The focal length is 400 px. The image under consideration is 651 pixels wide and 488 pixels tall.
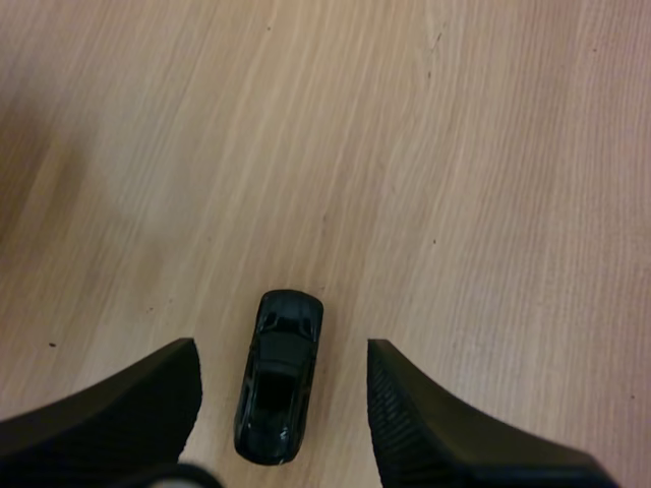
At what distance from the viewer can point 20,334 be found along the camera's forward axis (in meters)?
0.17

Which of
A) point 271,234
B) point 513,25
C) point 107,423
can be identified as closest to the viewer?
point 107,423

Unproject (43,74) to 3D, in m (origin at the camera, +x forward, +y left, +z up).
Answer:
(0.188, 0.137, 0.084)

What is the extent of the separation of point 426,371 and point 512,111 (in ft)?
0.44

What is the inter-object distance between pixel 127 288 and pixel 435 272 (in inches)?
5.48

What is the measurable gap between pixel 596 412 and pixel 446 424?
152 mm

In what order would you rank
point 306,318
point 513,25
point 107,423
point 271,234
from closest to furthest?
point 107,423
point 306,318
point 271,234
point 513,25

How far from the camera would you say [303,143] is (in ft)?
0.62

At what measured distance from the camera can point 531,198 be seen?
0.626ft

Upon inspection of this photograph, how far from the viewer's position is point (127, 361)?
169 millimetres

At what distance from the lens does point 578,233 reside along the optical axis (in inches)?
7.46

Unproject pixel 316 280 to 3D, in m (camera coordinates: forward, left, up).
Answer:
(0.179, 0.005, -0.015)

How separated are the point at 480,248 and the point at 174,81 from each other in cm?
16.8

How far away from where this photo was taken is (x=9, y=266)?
0.17 m

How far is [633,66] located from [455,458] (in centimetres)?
24.0

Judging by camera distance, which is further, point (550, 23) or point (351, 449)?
point (550, 23)

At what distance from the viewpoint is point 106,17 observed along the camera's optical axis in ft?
0.64

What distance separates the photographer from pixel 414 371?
0.323 ft

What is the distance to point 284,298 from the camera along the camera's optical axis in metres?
0.16

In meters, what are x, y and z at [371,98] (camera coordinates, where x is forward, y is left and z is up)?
(0.195, -0.022, 0.074)

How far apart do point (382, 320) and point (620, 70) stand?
0.598ft

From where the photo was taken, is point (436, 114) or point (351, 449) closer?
point (351, 449)
